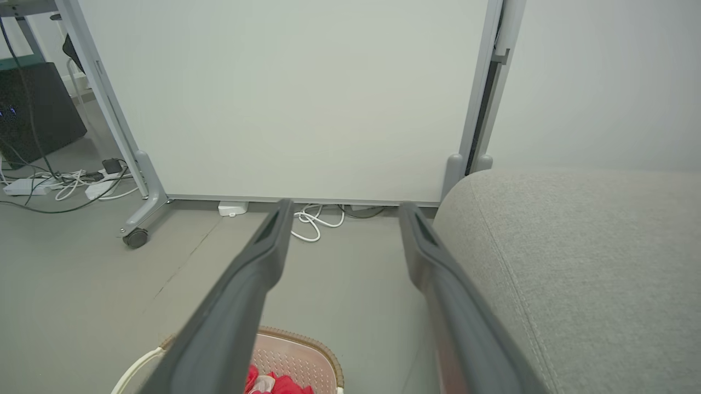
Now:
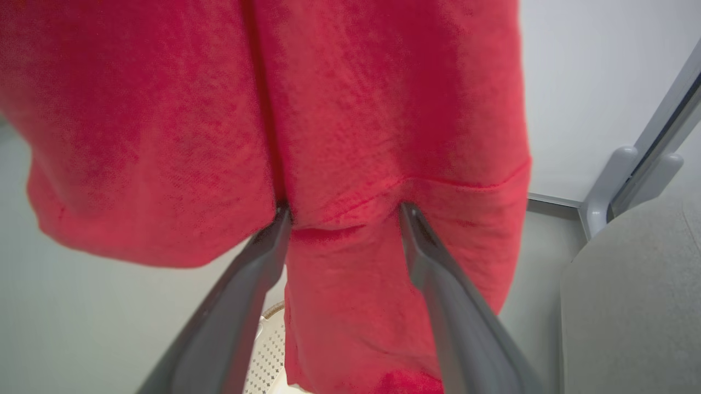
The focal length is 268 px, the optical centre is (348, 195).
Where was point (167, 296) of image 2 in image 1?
[68, 367]
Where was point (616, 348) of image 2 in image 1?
hidden
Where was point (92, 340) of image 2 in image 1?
out of view
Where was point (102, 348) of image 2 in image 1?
out of view
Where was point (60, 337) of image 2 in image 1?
out of view
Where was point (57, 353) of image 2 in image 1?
out of view
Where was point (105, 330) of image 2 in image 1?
out of view
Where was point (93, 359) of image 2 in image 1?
out of view
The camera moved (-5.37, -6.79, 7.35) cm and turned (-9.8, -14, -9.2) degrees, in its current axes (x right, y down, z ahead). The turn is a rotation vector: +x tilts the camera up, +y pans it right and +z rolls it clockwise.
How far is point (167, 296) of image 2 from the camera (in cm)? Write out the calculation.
Same point in image 1: (68, 367)
Lens distortion: too large to triangulate
Depth ≈ 60.3 cm
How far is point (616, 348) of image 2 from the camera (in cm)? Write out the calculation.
Same point in image 1: hidden, so can't triangulate
Depth ≈ 24.2 cm
